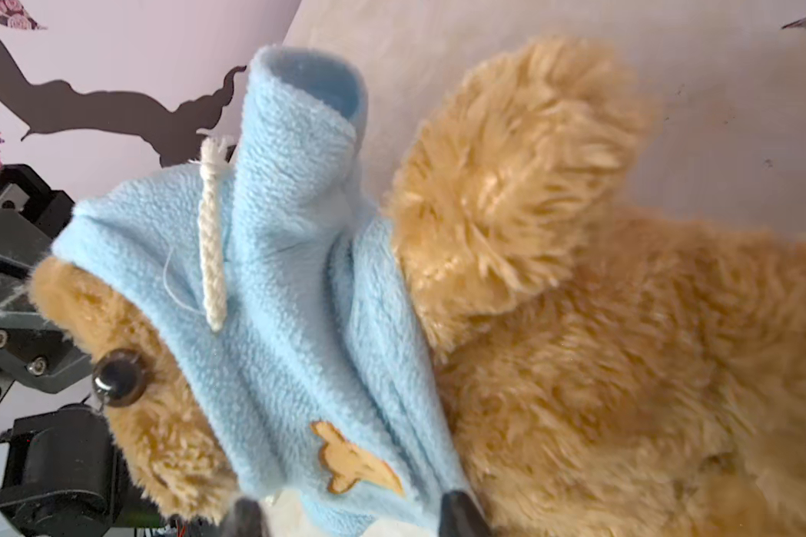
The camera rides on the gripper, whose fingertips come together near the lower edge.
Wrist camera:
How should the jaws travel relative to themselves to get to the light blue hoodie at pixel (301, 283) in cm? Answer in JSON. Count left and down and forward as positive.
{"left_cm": 1.0, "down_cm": -1.4, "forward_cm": 5.4}
